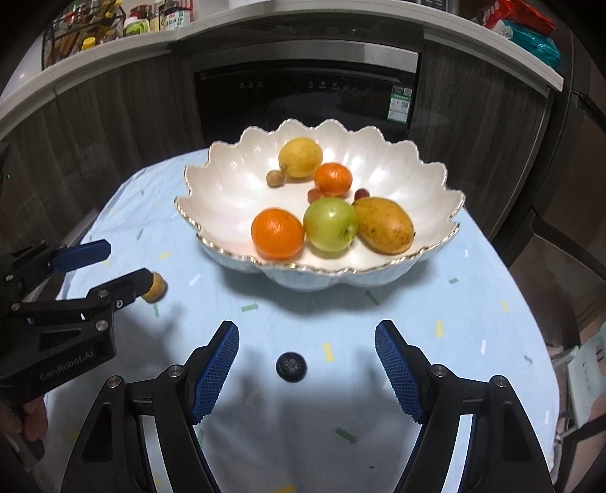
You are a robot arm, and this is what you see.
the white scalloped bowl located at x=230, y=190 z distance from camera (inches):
10.0
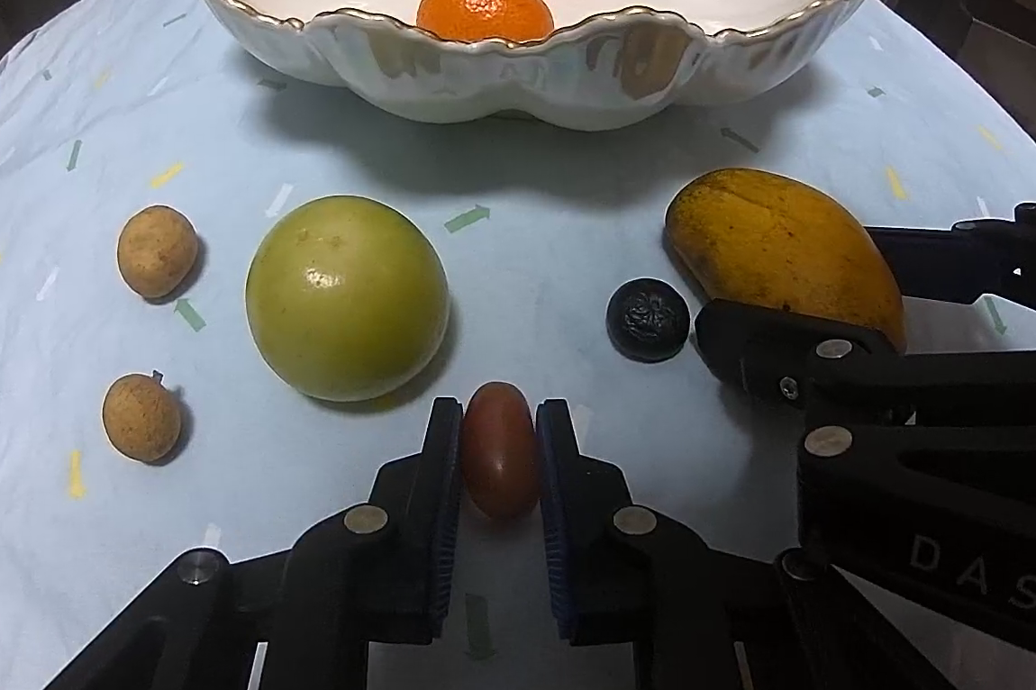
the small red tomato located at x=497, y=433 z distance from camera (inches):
4.4
